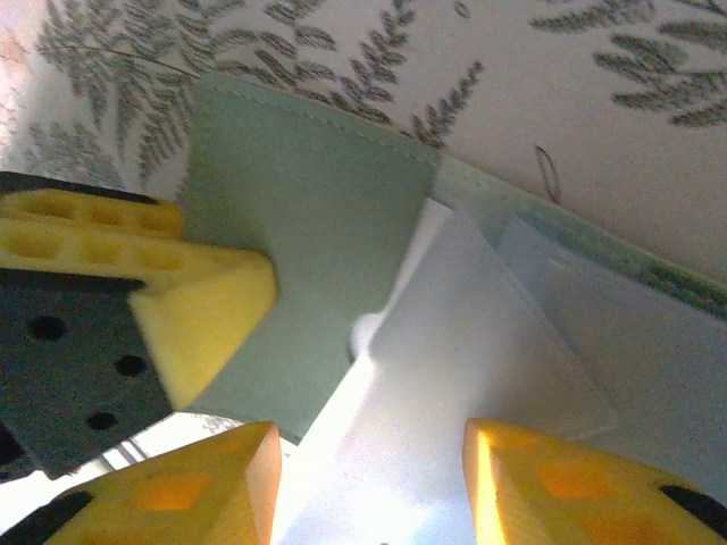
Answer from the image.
Distance of the spot at 591,351 from the lens? 8.6 cm
Find the distance between the spot at 407,148 and the spot at 46,508. 8.5 cm
If you measured straight from the spot at 379,517 to the spot at 427,195 with a ruler, what would you get? 9.8 cm
How far is the spot at 591,351 from the spot at 693,173? 3.6 cm
Give the depth of the spot at 693,173 relative to the camera. 7.1 cm
Am I right that the spot at 593,320 is closer to the camera than the spot at 379,517, or not? Yes or no? yes
Tell me the distance between the camera and the spot at 46,508. 6.0 cm
